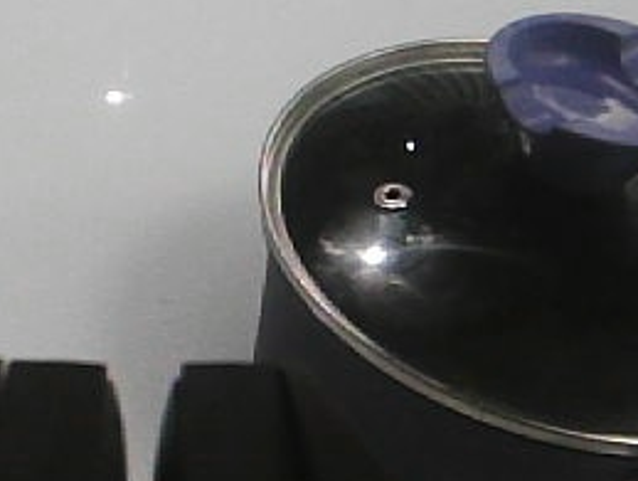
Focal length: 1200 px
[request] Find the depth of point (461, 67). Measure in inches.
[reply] 16.4
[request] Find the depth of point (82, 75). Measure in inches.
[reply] 21.2
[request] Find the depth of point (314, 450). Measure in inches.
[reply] 3.9
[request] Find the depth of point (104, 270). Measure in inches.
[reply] 17.5
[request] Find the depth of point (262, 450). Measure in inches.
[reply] 4.0
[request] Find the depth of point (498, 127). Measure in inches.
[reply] 14.3
